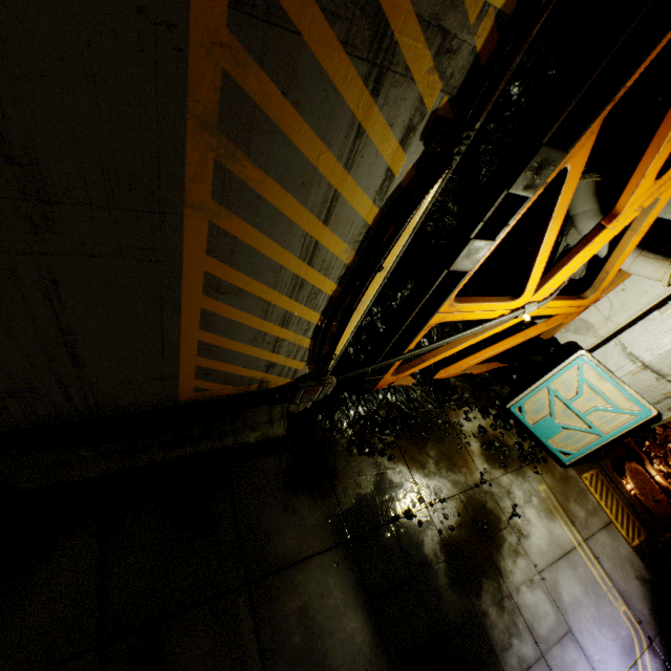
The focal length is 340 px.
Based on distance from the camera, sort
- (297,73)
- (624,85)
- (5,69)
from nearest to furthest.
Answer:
(5,69) < (297,73) < (624,85)

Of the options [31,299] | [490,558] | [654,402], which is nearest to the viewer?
[31,299]

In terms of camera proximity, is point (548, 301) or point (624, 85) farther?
point (548, 301)

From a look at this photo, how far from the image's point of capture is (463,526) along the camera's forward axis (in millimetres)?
5637

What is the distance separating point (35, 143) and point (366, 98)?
1942mm

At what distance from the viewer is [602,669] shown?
497cm

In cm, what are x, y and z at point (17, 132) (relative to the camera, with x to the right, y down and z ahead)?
(-166, -106, 175)

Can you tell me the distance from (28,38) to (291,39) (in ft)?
4.01

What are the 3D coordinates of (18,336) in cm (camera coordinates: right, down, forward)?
(-257, 0, 272)

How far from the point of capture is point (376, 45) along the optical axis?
6.58 ft

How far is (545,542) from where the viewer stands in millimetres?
5988

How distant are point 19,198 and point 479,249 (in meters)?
4.09

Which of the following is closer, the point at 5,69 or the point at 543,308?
the point at 5,69

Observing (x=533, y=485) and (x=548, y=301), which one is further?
(x=533, y=485)

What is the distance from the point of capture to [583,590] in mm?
5656

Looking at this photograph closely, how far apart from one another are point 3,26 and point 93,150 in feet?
1.79

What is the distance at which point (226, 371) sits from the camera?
4.20 metres

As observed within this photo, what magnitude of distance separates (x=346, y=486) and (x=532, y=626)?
11.1 ft

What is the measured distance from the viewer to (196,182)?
7.43ft

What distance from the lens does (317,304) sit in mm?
3770

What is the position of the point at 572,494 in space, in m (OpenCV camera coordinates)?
(4.89, 3.27, 6.91)

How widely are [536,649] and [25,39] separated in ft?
26.2

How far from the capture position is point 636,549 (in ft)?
21.5
